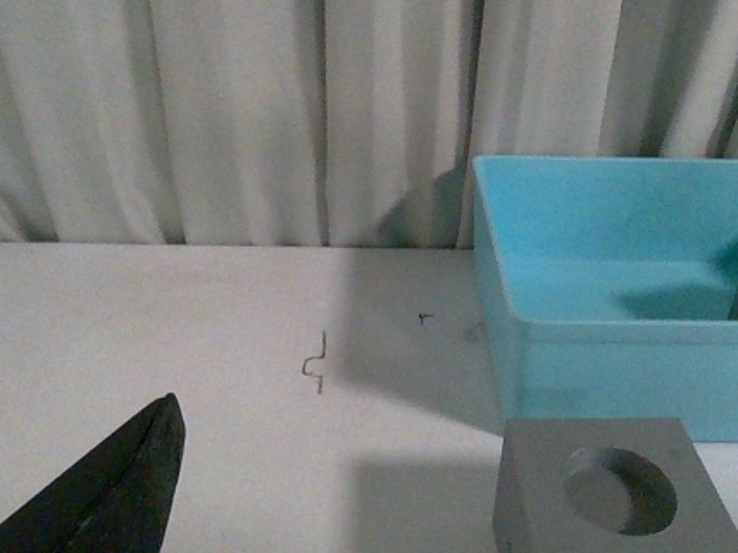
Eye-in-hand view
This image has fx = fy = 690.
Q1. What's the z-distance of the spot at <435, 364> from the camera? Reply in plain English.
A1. The spot at <435, 364> has a depth from the camera of 51 cm.

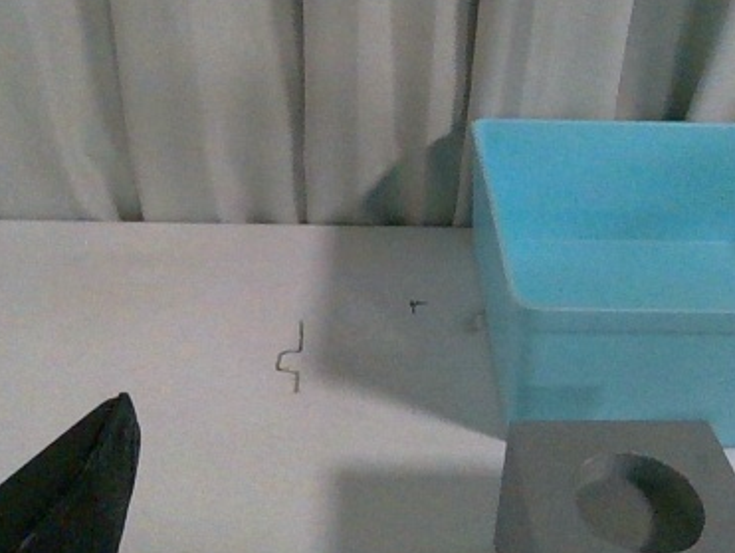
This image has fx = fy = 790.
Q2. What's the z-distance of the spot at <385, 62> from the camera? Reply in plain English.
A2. The spot at <385, 62> has a depth from the camera of 55 cm.

